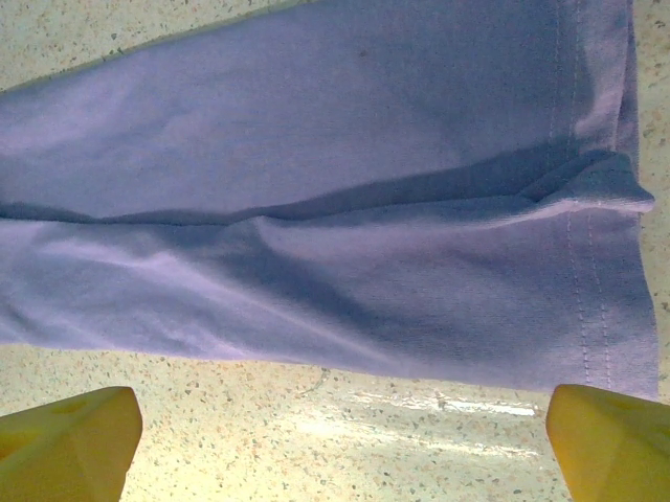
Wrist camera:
Question: Does the camera see the surface at (x=30, y=483) at a greater distance than the surface at (x=335, y=360)?
Answer: No

Question: Does the camera see the surface at (x=320, y=266) at a greater distance than the surface at (x=17, y=341)?
Answer: No

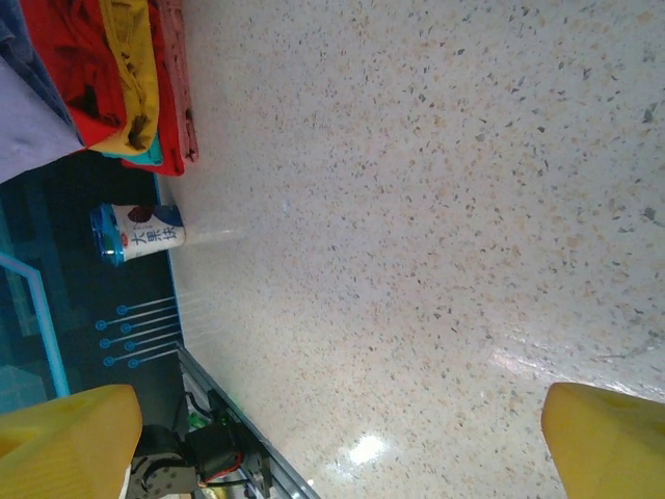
Question: Does the camera see the surface at (x=140, y=212) at a greater distance than the surface at (x=179, y=466)?
Answer: Yes

Question: Does the camera see the surface at (x=646, y=224) at a greater distance than the surface at (x=582, y=450)?
Answer: Yes

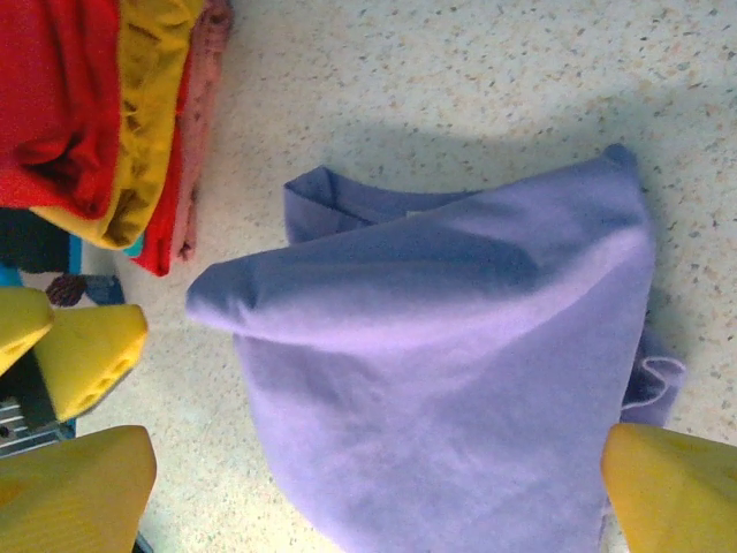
Question: Does the camera see the surface at (x=570, y=417) at a greater distance than the surface at (x=219, y=437)?
Answer: No

Question: Does the camera see the surface at (x=464, y=338) at a greater distance than the surface at (x=206, y=54)?
Answer: No

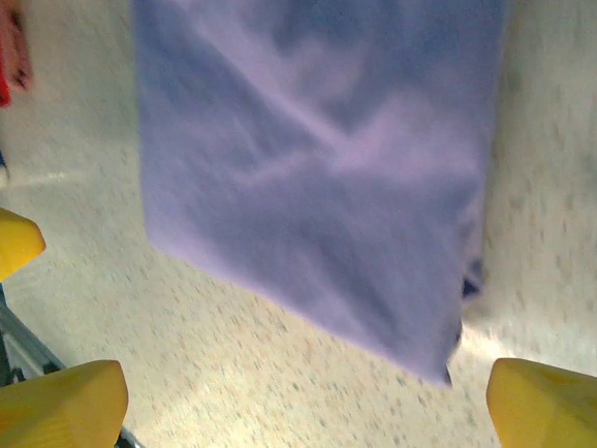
Question: Does the camera see the surface at (x=593, y=216) at a greater distance than the surface at (x=411, y=423)?
Answer: No

